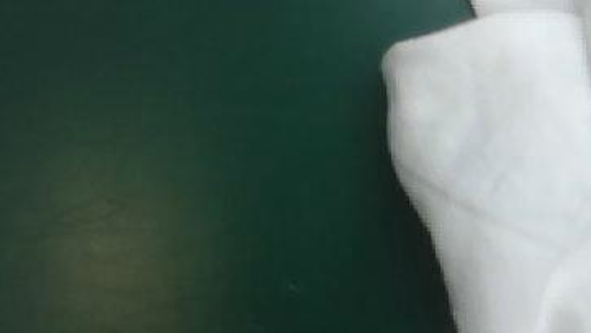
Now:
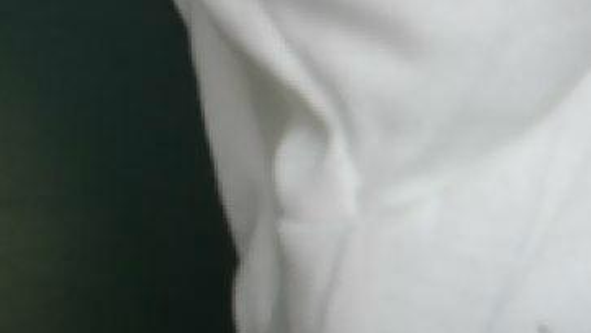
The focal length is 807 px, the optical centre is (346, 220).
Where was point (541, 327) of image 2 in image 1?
out of view
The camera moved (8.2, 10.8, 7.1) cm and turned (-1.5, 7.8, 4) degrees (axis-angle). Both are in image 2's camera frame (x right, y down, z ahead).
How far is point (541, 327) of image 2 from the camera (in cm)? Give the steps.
Same point in image 1: out of view, so can't triangulate
Depth by eye ≈ 12.6 cm
